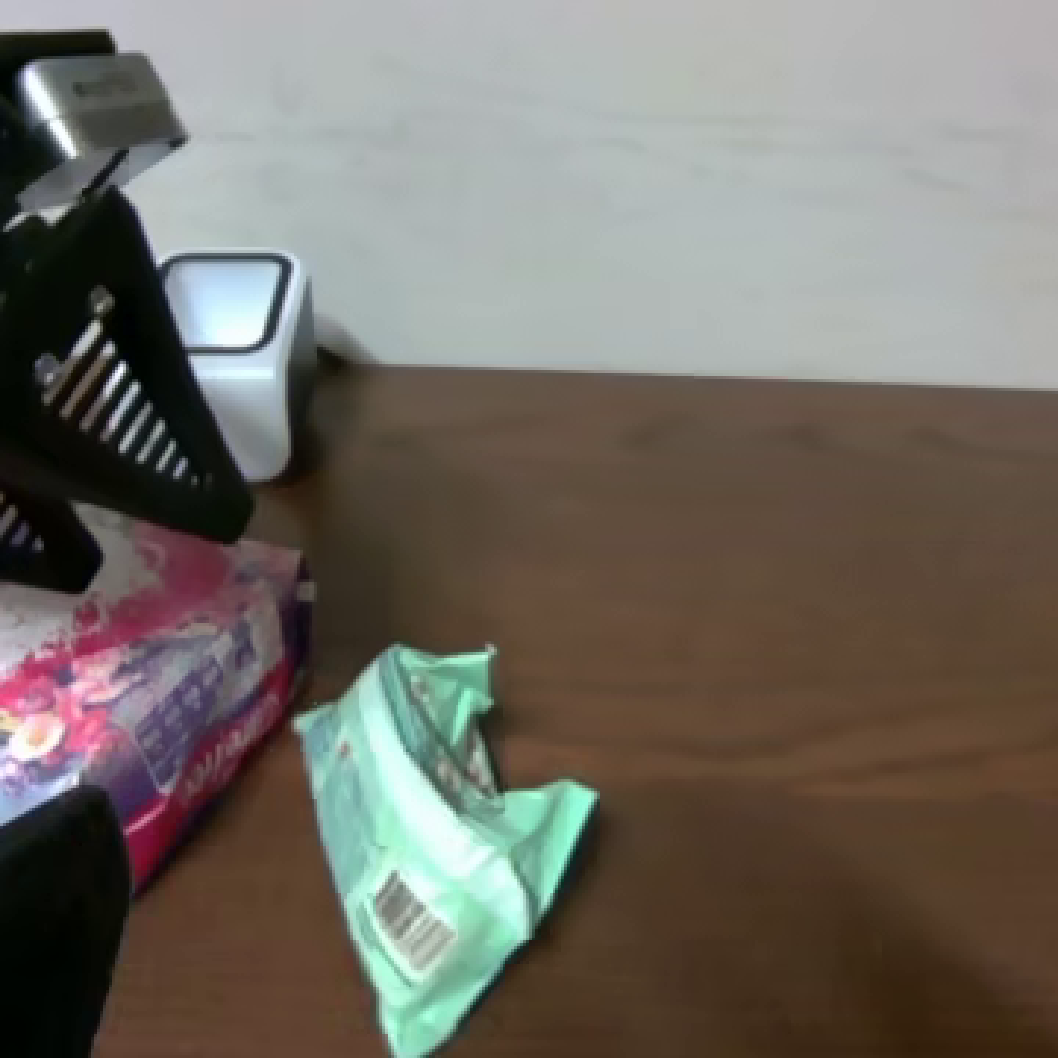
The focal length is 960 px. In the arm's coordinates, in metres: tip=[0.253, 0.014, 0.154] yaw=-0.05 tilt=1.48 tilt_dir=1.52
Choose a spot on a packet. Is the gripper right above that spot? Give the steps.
Packet: pixel (430, 839)
Going straight down, the gripper lands: below the picture
Error right in the picture ≈ -0.041 m
Error up in the picture ≈ 0.108 m
Picture right, in the arm's axes = (cos(yaw), sin(yaw)) = (cos(-0.05), sin(-0.05)) = (0.999, -0.050)
Picture up, in the arm's axes = (-sin(yaw), cos(yaw)) = (0.050, 0.999)
Move = error right × picture right + error up × picture up = -0.041 × (0.999, -0.050) + 0.108 × (0.050, 0.999) = (-0.036, 0.110) m
Goal = tip + move = (0.253, 0.014) + (-0.036, 0.110) = (0.217, 0.124) m
Length of the move = √((-0.036)² + 0.110²) = 0.116 m
Lined up (within 0.02 m)? 0.116 ≥ 0.02, so no
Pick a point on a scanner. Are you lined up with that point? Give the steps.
Scanner: pixel (233, 336)
Going straight down, the gripper lands: below the picture
Error right in the picture ≈ -0.184 m
Error up in the picture ≈ 0.402 m
Picture right, in the arm's axes = (cos(yaw), sin(yaw)) = (cos(-0.05), sin(-0.05)) = (0.999, -0.050)
Picture up, in the arm's axes = (-sin(yaw), cos(yaw)) = (0.050, 0.999)
Move = error right × picture right + error up × picture up = -0.184 × (0.999, -0.050) + 0.402 × (0.050, 0.999) = (-0.164, 0.411) m
Goal = tip + move = (0.253, 0.014) + (-0.164, 0.411) = (0.089, 0.425) m
Length of the move = √((-0.164)² + 0.411²) = 0.443 m
Lined up (within 0.02 m)? 0.443 ≥ 0.02, so no
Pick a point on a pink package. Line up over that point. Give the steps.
Pink package: pixel (10, 706)
Going straight down, the gripper lands: below the picture
Error right in the picture ≈ -0.160 m
Error up in the picture ≈ 0.134 m
Picture right, in the arm's axes = (cos(yaw), sin(yaw)) = (cos(-0.05), sin(-0.05)) = (0.999, -0.050)
Picture up, in the arm's axes = (-sin(yaw), cos(yaw)) = (0.050, 0.999)
Move = error right × picture right + error up × picture up = -0.160 × (0.999, -0.050) + 0.134 × (0.050, 0.999) = (-0.153, 0.142) m
Goal = tip + move = (0.253, 0.014) + (-0.153, 0.142) = (0.100, 0.156) m
Length of the move = √((-0.153)² + 0.142²) = 0.209 m
Lined up before moving (within 0.02 m)? 0.209 ≥ 0.02, so no
